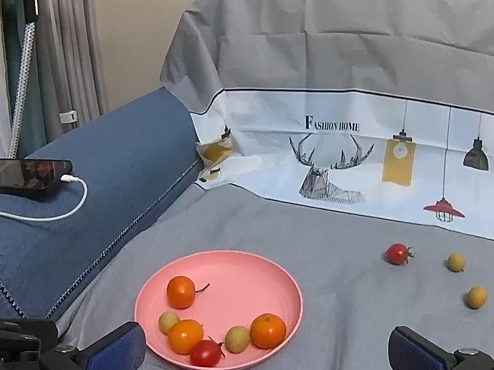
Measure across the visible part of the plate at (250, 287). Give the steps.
True size ≈ 20.0 cm
Opposite edges: (134, 311), (302, 311)
Size in the image = 302 - 134 = 168 px
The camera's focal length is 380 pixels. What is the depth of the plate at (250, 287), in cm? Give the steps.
Distance = focal length × true size / size in the image = 380 × 20.0 / 168 = 45.2 cm
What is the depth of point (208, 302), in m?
0.468
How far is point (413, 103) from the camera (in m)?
0.685
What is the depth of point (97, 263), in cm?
48.1
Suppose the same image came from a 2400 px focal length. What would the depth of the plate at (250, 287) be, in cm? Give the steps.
Distance = focal length × true size / size in the image = 2400 × 20.0 / 168 = 285.7 cm
